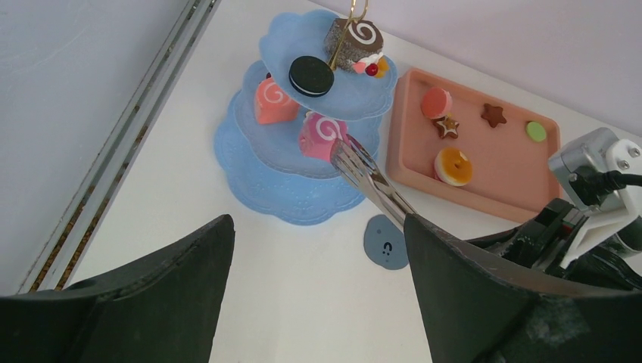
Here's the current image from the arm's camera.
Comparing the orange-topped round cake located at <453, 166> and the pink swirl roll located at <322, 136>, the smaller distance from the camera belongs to the pink swirl roll.
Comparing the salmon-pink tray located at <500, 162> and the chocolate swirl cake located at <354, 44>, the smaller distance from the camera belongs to the chocolate swirl cake.
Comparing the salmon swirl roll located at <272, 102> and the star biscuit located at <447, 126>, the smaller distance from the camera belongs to the salmon swirl roll.
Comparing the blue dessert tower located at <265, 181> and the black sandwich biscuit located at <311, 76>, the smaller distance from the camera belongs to the black sandwich biscuit.
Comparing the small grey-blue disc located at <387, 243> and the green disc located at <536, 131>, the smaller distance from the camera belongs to the small grey-blue disc.
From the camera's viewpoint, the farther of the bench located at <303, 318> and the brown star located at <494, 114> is the brown star.
